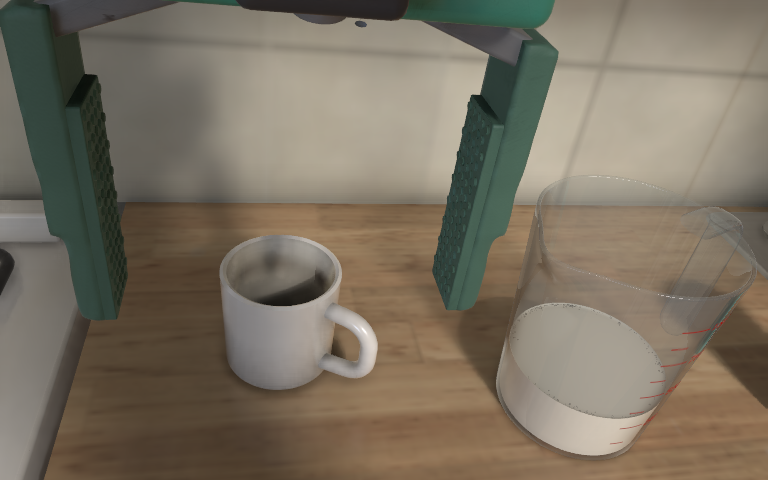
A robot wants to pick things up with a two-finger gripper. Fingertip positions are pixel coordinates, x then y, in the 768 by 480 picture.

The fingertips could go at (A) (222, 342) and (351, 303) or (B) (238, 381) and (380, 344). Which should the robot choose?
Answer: A

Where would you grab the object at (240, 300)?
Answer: [[219, 338], [350, 300]]

